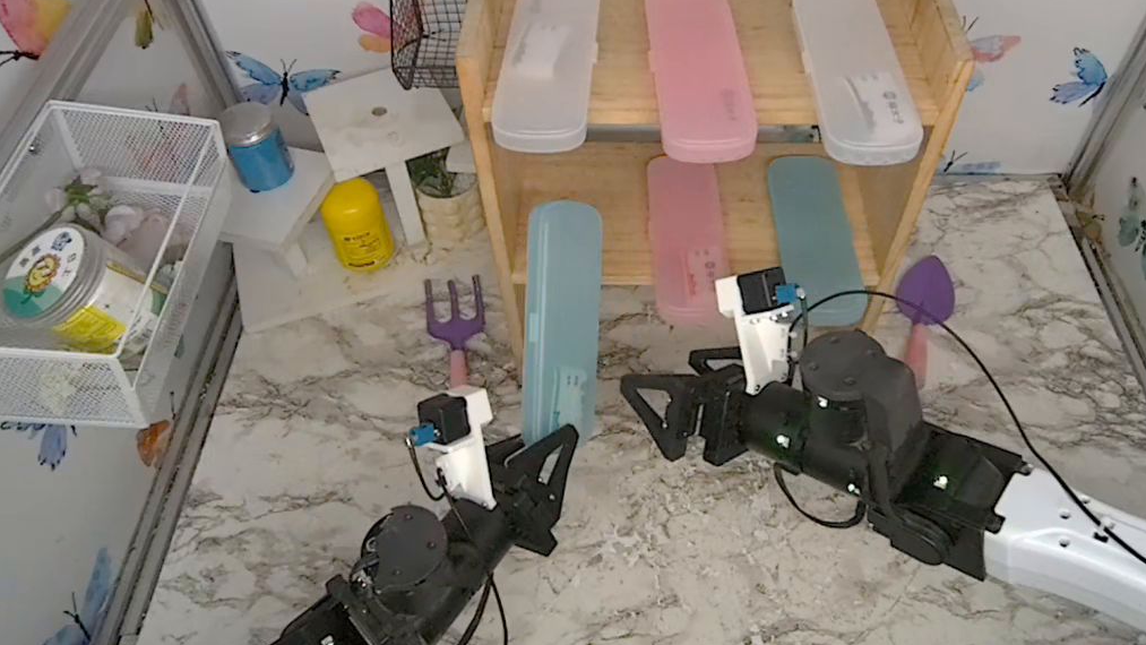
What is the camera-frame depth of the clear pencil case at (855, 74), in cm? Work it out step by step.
Edge pixels: (809, 86), (901, 63)
Physical size ≈ 7.8 cm
Size in pixels = √((901 - 809)² + (86 - 63)²) = 95 px
Focal length ≈ 850 px
Distance from the camera = focal length × physical size / size in pixels = 850 × 7.8 / 95 = 69.8 cm
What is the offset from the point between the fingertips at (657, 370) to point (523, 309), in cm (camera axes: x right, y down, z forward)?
-11.5, -5.2, 0.0
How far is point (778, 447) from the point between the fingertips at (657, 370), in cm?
13.7
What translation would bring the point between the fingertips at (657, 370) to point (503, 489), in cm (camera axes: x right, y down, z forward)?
-12.1, 8.3, -7.0
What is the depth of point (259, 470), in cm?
95.9
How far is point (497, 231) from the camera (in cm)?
80.6
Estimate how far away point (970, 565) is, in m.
0.551
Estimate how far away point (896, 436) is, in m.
0.556
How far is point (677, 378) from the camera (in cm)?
63.1
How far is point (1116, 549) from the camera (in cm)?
49.2
